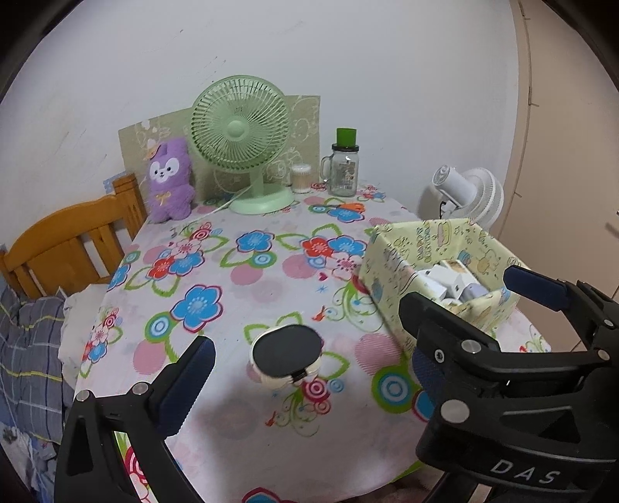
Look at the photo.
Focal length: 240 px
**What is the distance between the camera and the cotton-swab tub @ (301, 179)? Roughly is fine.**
63cm

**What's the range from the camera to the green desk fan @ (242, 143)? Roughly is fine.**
40cm

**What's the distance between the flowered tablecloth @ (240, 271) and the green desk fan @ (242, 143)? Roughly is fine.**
25cm

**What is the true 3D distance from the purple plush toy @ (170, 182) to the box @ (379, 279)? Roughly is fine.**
54cm

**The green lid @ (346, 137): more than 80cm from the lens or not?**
No

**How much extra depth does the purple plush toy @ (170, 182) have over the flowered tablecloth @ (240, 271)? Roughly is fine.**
11cm

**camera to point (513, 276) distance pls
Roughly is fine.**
13cm

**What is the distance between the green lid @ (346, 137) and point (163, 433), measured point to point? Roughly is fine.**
63cm

